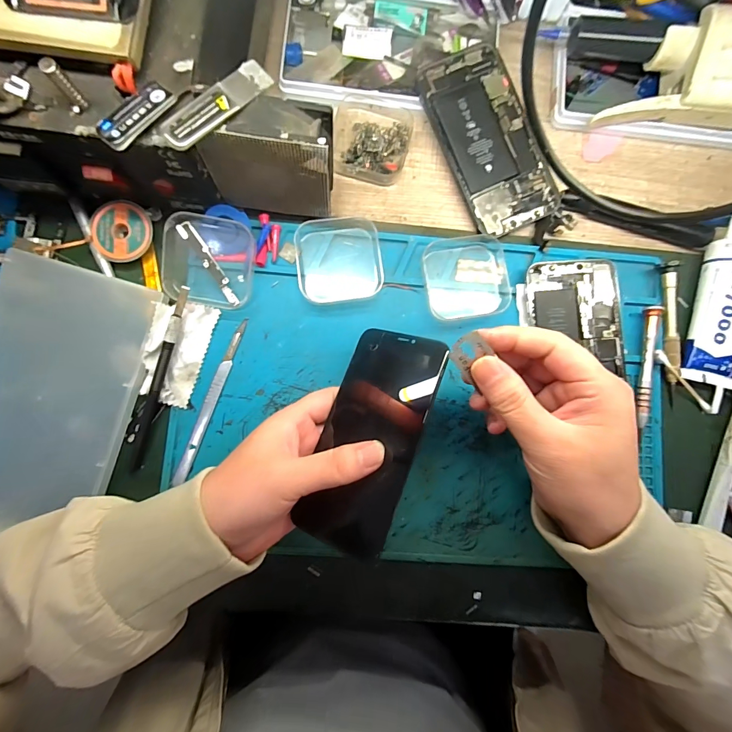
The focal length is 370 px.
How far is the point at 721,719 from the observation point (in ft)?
0.738

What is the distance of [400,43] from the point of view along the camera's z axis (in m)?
0.319

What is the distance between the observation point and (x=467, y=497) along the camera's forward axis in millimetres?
282

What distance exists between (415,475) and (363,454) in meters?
0.080

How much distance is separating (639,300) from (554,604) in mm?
245

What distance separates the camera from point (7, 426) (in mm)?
254

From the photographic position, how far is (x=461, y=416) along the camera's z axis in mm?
289

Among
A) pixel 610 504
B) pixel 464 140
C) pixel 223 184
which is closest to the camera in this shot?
pixel 610 504

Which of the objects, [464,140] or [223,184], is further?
[464,140]

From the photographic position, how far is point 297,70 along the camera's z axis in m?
0.309

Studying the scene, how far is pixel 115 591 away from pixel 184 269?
210 millimetres

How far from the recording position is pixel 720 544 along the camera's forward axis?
0.224 metres

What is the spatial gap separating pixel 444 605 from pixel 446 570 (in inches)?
1.09

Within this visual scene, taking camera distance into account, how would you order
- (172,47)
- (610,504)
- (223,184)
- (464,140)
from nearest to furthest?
(610,504) → (172,47) → (223,184) → (464,140)

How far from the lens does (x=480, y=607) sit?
10.91 inches

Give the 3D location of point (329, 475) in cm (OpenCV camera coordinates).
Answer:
(-2.1, 6.3, 21.3)

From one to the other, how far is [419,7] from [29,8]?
0.281 metres

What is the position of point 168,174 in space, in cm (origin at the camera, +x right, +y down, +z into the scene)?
(-12.6, -12.2, 23.7)

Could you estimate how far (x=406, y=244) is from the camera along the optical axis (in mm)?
296

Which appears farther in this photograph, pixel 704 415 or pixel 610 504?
pixel 704 415

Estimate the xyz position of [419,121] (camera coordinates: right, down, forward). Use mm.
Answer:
(44, -205, 312)

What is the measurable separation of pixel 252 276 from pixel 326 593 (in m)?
0.332

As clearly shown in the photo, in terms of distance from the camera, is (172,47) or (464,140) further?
(464,140)
